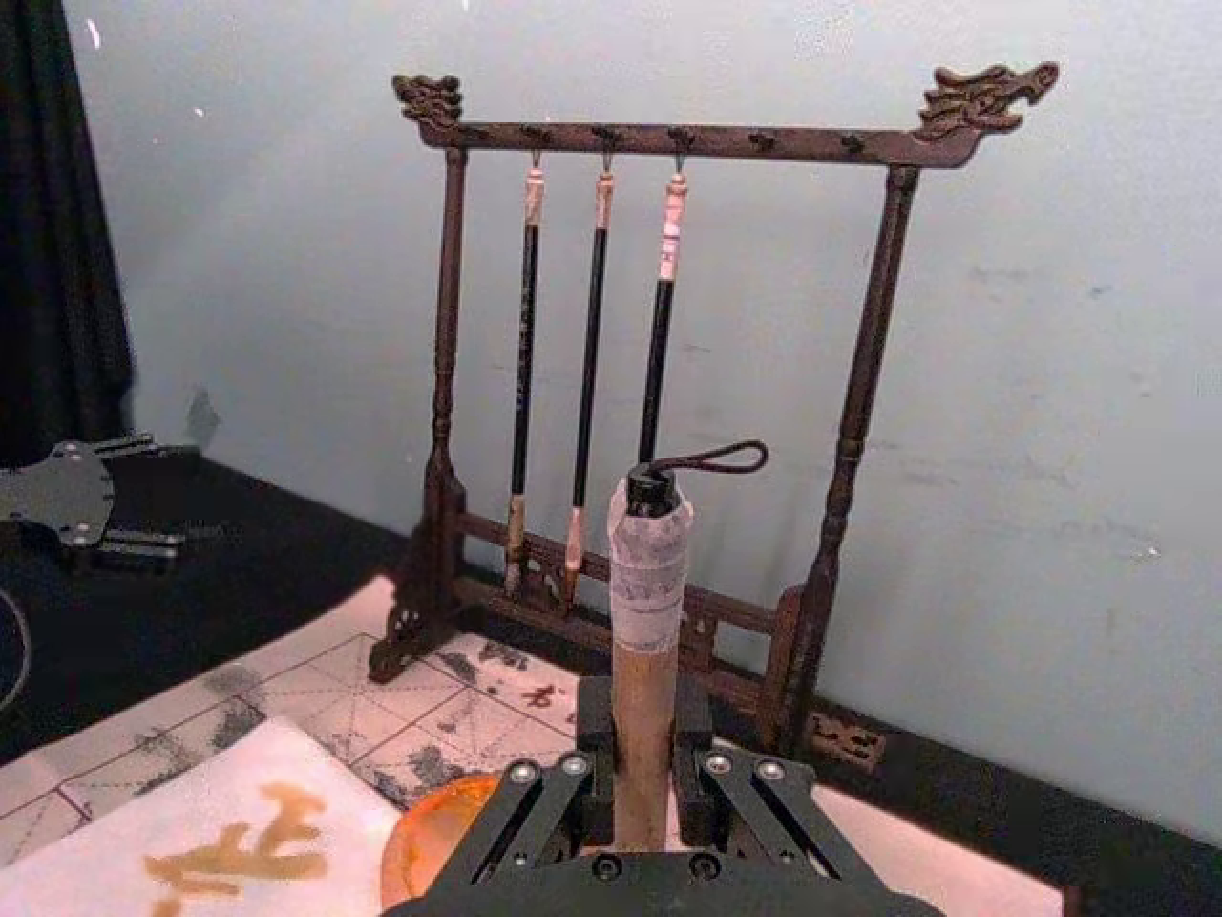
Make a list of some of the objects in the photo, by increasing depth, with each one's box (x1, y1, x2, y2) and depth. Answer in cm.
orange bowl: [382, 774, 500, 907]; 35.0 cm
white paper sheet: [0, 720, 397, 917]; 36.7 cm
white grid mat: [0, 577, 1062, 917]; 47.5 cm
dark wooden brush rack: [370, 63, 1058, 770]; 50.4 cm
black curtain: [0, 0, 132, 466]; 88.2 cm

